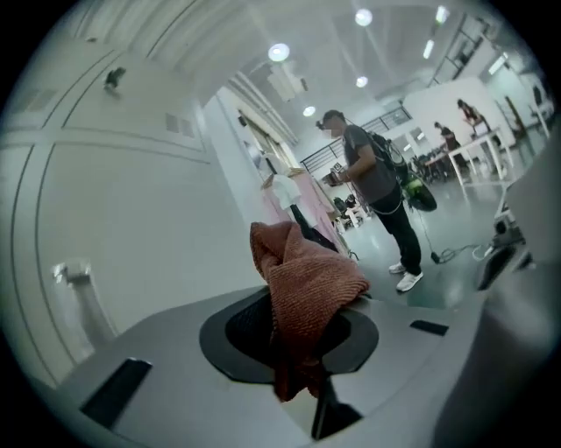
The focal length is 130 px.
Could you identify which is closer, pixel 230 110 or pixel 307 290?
pixel 307 290

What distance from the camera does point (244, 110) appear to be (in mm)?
3146

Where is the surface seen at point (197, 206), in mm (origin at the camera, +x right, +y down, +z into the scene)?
(-130, -25, 181)

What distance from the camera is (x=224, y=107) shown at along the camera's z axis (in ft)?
5.240

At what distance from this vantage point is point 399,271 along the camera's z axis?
105.2 centimetres

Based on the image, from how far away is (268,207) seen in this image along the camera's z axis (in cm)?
121.8

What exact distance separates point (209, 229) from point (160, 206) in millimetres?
74

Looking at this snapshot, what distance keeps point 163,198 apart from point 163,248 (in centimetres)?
6.8

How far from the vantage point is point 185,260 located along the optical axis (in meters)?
0.136

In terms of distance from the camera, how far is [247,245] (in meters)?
0.240

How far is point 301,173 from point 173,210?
1.184 meters

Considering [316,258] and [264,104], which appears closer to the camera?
[316,258]

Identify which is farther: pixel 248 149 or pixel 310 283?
pixel 248 149

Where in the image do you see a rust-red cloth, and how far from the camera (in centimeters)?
(302,289), 7.8 centimeters

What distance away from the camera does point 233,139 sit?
1437 mm

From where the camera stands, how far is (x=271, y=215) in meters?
1.211

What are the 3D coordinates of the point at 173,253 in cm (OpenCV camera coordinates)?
(-12.7, 3.6, 12.7)
